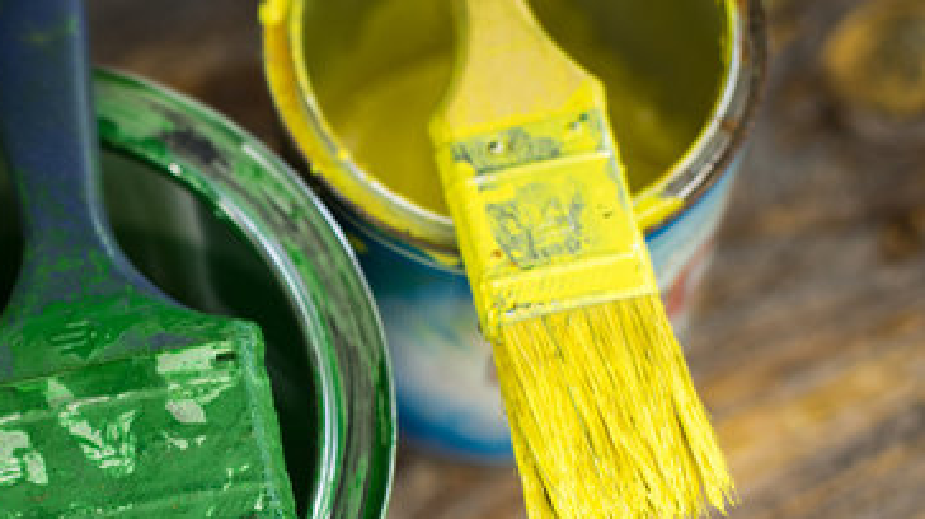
Q1. To pick up the yellow painted ferrule at (542, 217), how wide is it across?
A1. 2.7 cm.

Q2. Could you estimate how far the yellow painted ferrule at (542, 217) is from the camera?
A2. 31.3 cm.

